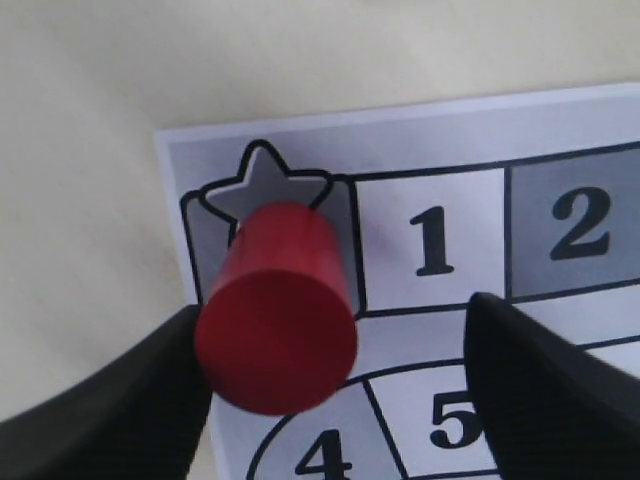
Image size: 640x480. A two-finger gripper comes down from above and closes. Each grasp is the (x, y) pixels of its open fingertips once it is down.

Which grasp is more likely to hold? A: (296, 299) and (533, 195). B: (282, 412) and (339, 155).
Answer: B

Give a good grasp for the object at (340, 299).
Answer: [[177, 280], [384, 292]]

